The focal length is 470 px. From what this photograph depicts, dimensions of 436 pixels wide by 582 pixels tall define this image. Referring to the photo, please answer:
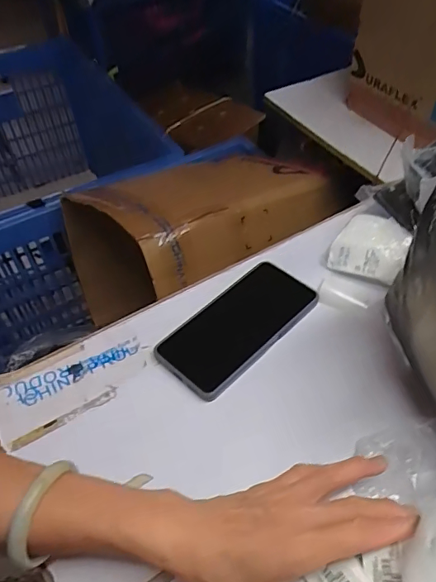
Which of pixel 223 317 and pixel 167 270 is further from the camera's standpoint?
pixel 167 270

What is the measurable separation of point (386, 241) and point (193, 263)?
0.362m

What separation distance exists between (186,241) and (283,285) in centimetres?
30.3

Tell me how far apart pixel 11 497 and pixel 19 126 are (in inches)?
61.28

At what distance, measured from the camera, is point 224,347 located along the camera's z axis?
1.437 ft

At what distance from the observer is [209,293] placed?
48.1cm

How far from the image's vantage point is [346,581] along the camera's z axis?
293 millimetres

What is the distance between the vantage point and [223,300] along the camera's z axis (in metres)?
0.479

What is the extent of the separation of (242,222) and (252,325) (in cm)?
37.0

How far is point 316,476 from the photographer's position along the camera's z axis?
315 mm

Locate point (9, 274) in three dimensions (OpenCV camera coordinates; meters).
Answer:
(-0.477, -0.033, 1.096)

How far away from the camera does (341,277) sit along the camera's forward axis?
1.638 ft

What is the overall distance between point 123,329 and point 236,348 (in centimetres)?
11.6

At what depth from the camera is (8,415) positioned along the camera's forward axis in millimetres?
405

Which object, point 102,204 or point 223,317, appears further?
point 102,204

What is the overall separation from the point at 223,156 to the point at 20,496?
960mm

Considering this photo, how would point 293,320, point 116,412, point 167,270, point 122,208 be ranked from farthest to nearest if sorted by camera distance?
point 122,208 > point 167,270 > point 293,320 > point 116,412

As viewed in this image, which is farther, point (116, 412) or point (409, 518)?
point (116, 412)

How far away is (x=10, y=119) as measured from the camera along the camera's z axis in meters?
1.592

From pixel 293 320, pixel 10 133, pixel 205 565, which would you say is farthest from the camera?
pixel 10 133

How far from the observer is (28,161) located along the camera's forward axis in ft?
5.622

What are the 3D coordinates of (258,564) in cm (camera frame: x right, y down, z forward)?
(2.4, 16.5, 26.8)

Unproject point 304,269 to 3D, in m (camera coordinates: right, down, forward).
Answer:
(0.095, -0.022, 0.511)
